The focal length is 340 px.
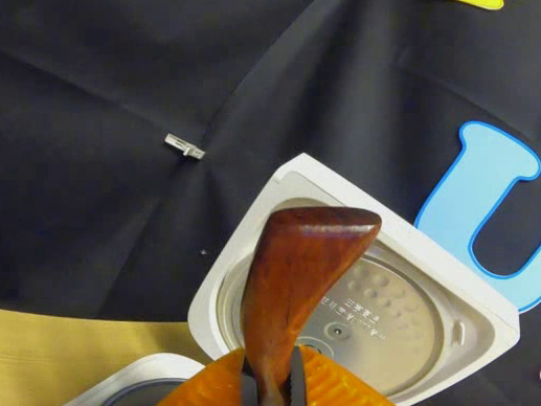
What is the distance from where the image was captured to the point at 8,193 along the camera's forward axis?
65.3 cm

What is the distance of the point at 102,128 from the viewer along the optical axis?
784 mm

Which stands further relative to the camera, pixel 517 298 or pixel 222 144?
pixel 222 144

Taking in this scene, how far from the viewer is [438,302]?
201mm

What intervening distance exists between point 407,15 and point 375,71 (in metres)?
0.18

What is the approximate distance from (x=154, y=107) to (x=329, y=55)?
469mm

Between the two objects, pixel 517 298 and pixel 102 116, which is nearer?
pixel 517 298

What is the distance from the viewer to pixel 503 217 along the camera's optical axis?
0.47 metres

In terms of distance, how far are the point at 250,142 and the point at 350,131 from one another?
8.92 inches

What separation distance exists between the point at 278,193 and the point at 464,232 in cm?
44.6

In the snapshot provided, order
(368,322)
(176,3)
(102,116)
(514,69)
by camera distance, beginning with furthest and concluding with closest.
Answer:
(102,116)
(176,3)
(514,69)
(368,322)

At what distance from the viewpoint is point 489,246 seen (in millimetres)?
477

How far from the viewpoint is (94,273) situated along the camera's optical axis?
0.90 metres

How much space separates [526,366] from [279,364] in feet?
1.83

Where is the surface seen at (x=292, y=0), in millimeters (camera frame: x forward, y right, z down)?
(716, 57, -589)

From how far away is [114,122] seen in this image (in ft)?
2.62

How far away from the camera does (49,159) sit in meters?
0.71

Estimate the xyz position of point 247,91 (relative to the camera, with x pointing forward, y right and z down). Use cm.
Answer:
(75.6, -5.4, -29.9)

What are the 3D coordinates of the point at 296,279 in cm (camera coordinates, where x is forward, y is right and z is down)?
(9.3, 0.7, 2.5)

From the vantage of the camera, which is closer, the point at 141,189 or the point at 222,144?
the point at 222,144

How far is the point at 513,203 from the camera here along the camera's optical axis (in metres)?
0.46

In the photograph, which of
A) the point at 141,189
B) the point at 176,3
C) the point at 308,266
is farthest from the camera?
the point at 141,189

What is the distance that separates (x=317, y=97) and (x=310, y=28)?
0.700 feet
